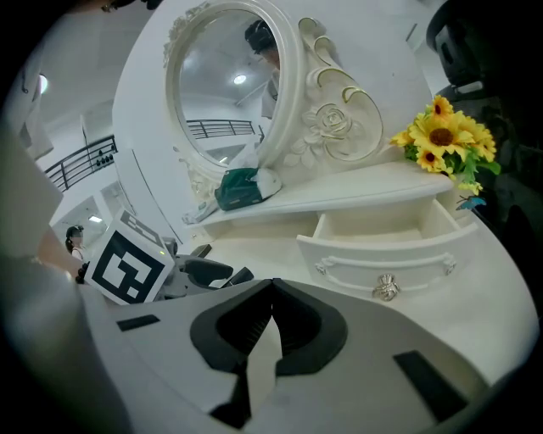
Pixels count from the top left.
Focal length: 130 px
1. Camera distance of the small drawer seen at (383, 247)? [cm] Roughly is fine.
8 centimeters.
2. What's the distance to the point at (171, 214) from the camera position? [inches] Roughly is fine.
41 inches.
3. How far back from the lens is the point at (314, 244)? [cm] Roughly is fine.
12 centimeters.
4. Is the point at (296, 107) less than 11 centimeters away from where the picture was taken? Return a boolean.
False
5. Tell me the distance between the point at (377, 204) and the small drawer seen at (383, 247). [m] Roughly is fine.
0.06 meters.
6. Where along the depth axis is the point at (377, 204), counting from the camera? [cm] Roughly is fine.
12 centimeters.
